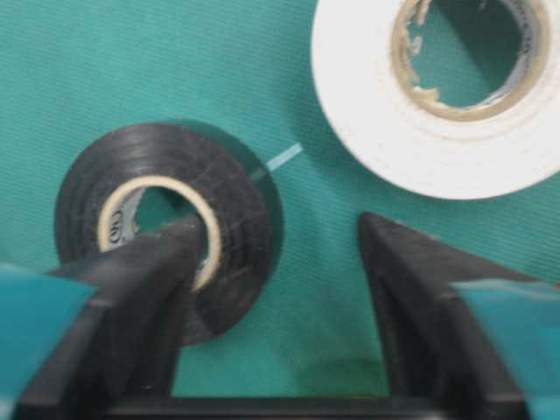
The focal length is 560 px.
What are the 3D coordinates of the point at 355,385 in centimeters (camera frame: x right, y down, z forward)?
(2.7, 5.7, 17.6)

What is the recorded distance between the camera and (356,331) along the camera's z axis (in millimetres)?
172

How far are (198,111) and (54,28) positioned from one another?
5.3 centimetres

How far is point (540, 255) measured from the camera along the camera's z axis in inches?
6.12

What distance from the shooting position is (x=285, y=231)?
170mm

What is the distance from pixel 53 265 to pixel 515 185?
148 millimetres

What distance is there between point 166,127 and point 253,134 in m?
0.03

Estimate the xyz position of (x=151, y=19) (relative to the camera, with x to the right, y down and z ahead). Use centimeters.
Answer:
(-3.5, -5.6, 16.6)

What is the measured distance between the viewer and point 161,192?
17.6 cm

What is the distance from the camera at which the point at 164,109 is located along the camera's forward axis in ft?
0.56

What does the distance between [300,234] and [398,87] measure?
54mm

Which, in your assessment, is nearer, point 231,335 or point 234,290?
point 234,290

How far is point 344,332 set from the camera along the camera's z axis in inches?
6.81

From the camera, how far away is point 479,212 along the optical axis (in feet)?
0.51

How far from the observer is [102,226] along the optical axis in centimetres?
16.3

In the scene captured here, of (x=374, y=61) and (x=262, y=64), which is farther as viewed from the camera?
(x=262, y=64)

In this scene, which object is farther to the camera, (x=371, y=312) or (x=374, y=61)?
(x=371, y=312)

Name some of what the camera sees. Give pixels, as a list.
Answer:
- black tape (167,220)
